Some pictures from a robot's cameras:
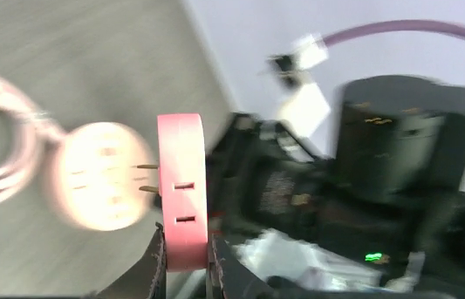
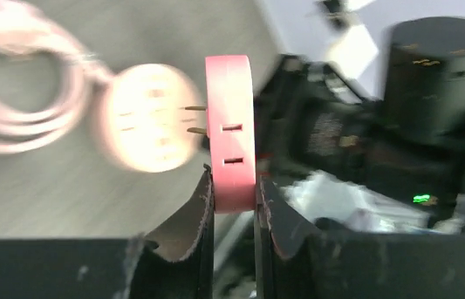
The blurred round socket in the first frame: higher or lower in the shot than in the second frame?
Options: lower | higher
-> lower
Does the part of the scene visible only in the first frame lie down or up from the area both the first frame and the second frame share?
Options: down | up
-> up
